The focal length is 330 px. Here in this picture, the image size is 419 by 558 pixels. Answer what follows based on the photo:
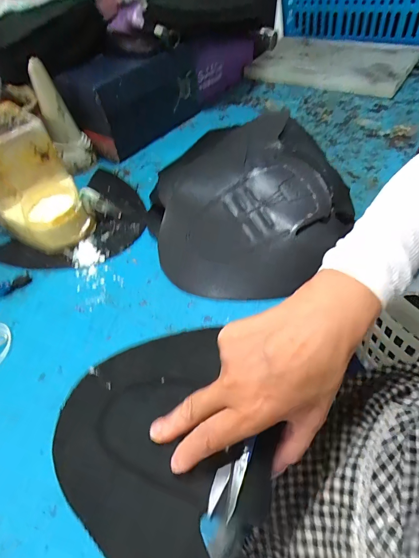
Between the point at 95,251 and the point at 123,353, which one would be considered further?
the point at 95,251

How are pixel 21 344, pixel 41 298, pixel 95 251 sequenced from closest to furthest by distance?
pixel 21 344 → pixel 41 298 → pixel 95 251

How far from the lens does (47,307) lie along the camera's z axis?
0.35 m

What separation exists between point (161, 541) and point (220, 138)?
1.377 ft

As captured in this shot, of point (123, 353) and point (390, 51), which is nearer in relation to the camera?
point (123, 353)

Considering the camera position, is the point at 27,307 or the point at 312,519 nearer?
the point at 312,519

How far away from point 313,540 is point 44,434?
0.25 m

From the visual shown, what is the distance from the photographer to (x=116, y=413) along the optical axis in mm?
270

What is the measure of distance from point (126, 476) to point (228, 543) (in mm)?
82

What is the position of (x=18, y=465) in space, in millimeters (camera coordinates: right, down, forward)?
(-150, 147, 257)

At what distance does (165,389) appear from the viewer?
27.9 cm

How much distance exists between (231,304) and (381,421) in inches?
7.04

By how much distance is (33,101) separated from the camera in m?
0.44

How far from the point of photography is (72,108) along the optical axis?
0.47 metres

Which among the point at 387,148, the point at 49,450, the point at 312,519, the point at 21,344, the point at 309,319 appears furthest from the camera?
the point at 387,148

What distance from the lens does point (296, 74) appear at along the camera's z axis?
25.54 inches

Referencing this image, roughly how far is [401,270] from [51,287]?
0.34 m

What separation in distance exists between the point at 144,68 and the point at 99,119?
10.1cm

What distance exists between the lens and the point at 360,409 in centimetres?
35.7

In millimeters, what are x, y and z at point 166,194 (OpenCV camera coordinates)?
(-53, -104, 399)

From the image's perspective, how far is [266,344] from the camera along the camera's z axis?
216 millimetres

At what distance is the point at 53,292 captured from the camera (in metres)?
0.36

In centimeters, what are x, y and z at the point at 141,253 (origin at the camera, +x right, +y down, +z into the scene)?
(-8.1, -3.1, 38.7)
